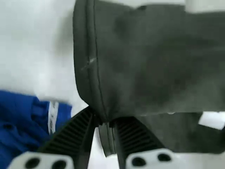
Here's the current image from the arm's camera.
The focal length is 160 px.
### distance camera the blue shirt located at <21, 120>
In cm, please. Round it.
20 centimeters, roughly.

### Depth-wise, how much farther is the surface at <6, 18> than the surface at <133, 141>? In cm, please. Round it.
That's about 9 centimeters.

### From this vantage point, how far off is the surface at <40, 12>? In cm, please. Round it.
It's about 17 centimeters away.

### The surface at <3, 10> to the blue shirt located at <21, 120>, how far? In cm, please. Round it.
Around 13 centimeters.

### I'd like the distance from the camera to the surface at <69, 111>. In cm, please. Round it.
Maybe 20 centimeters.

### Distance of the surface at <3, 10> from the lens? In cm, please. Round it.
Approximately 17 centimeters.

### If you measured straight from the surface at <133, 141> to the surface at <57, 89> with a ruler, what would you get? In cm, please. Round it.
14 centimeters or so.

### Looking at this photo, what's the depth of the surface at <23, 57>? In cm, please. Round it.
It's about 19 centimeters away.

